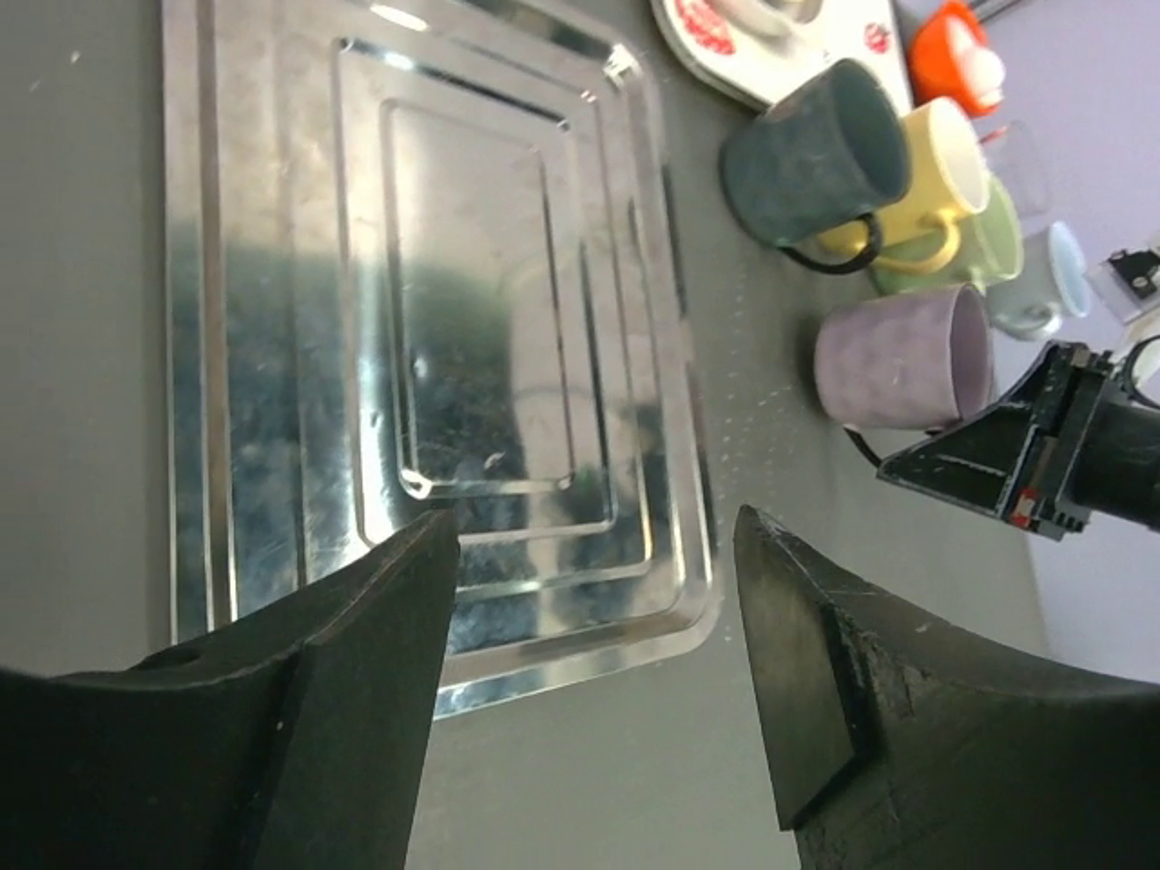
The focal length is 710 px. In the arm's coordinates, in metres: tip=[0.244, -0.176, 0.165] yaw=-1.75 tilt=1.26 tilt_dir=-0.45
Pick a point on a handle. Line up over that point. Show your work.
Handle: at (872, 249)
Where the gripper would land: (334, 579)
Error right in the picture ≈ 0.275 m
Error up in the picture ≈ 0.206 m
Picture right, in the arm's axes = (cos(yaw), sin(yaw)) = (cos(-1.75), sin(-1.75)) = (-0.178, -0.984)
Picture up, in the arm's axes = (-sin(yaw), cos(yaw)) = (0.984, -0.178)
Move = error right × picture right + error up × picture up = 0.275 × (-0.178, -0.984) + 0.206 × (0.984, -0.178) = (0.154, -0.307) m
Goal = tip + move = (0.244, -0.176) + (0.154, -0.307) = (0.398, -0.483) m
Distance to move = √(0.154² + (-0.307)²) = 0.343 m
Lined up to begin with (within 0.02 m)? 0.343 ≥ 0.02, so no
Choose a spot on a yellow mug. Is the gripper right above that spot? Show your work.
Yellow mug: at (948, 191)
Where the gripper would land: (334, 579)
Error right in the picture ≈ 0.329 m
Error up in the picture ≈ 0.257 m
Picture right, in the arm's axes = (cos(yaw), sin(yaw)) = (cos(-1.75), sin(-1.75)) = (-0.178, -0.984)
Picture up, in the arm's axes = (-sin(yaw), cos(yaw)) = (0.984, -0.178)
Move = error right × picture right + error up × picture up = 0.329 × (-0.178, -0.984) + 0.257 × (0.984, -0.178) = (0.194, -0.369) m
Goal = tip + move = (0.244, -0.176) + (0.194, -0.369) = (0.438, -0.545) m
Distance to move = √(0.194² + (-0.369)²) = 0.417 m
Lined up (within 0.02 m)? 0.417 ≥ 0.02, so no
